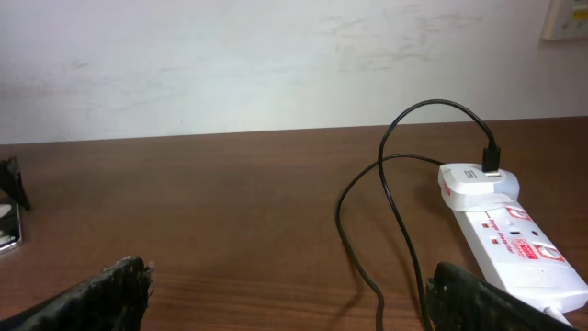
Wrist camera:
1. what is distance of the surface at (164, 36) to the camera
[cm] Tell me briefly.
Somewhere near 58.3cm.
2. What distance is the surface at (440, 212) from the camera at? [cm] Tell me briefly.
It's about 36.7cm away.
3. In terms of distance from the camera, does the surface at (381, 291) exceed the surface at (507, 38)? (yes/no)
no
4. How far are the surface at (417, 215) and the surface at (381, 291) from each other? [cm] Tell me briefly.
About 12.5cm, straight-line.
5. Find the depth of the surface at (417, 215). [cm] Tell me briefly.
About 36.8cm.
6. please estimate depth for the surface at (435, 51)
[cm] Tell me briefly.
I'd estimate 53.9cm.
7. How far is the surface at (301, 35) from where the picture was taken? [cm] Tell me briefly.
I'd say 55.3cm.
